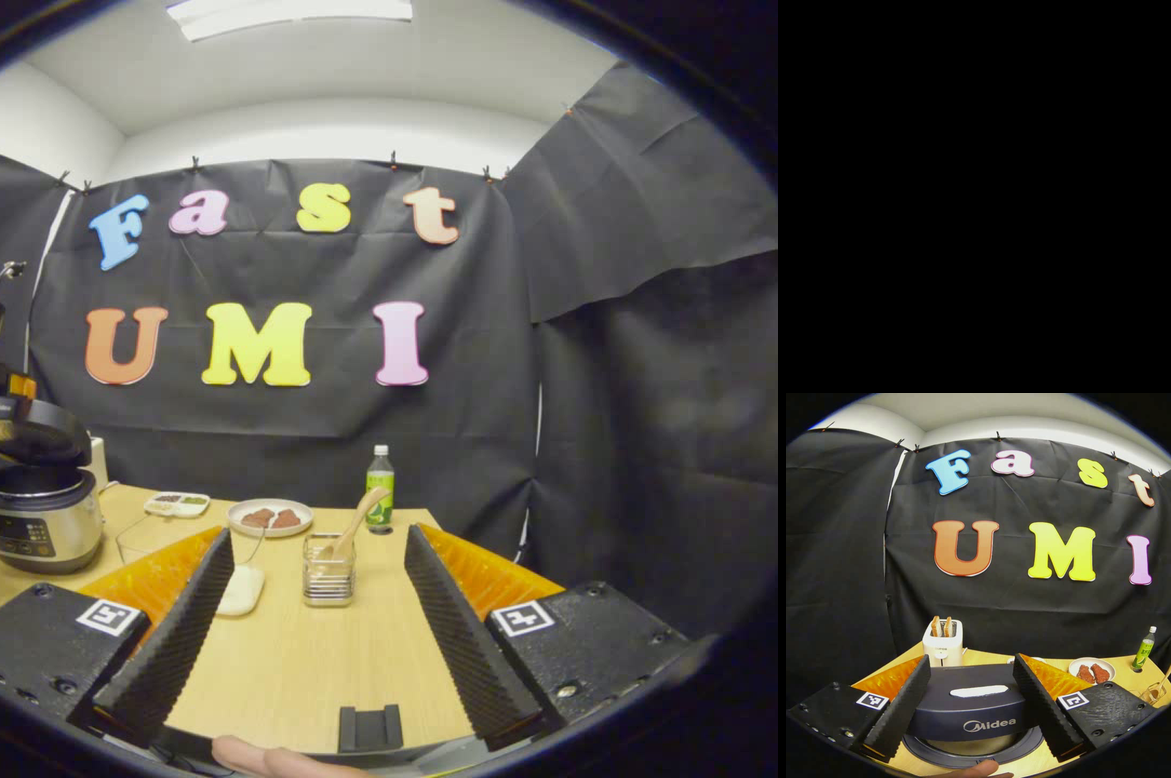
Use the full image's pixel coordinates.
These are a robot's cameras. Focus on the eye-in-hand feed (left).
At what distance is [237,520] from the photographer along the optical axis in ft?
2.29

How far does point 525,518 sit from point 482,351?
67.3 cm

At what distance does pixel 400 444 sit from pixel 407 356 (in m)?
0.32

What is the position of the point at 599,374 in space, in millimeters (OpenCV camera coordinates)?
(596, -49, 836)

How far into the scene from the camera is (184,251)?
3.237 ft

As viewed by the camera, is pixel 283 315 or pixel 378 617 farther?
pixel 283 315

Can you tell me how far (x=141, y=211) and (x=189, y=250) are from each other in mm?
333

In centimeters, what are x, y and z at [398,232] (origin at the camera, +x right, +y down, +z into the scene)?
(5.8, -62.4, 111.9)

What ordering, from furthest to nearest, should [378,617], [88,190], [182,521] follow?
[88,190] > [182,521] > [378,617]

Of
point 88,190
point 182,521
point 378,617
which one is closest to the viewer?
point 378,617

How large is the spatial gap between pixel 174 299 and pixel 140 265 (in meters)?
0.23

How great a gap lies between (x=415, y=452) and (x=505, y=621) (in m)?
1.04

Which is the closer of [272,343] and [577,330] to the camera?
[577,330]

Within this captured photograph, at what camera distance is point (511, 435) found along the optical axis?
3.604 feet

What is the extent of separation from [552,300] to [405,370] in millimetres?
554

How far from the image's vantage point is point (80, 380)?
84.2 cm

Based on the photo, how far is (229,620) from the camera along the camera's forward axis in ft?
1.11

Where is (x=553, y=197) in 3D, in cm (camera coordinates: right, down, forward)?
(58.0, -69.4, 87.1)

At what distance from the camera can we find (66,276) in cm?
80.9

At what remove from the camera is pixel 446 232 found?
113.3 centimetres

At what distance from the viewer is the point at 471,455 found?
1.10 m

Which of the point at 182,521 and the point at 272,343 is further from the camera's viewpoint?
the point at 272,343

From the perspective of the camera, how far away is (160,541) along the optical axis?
52.0 centimetres
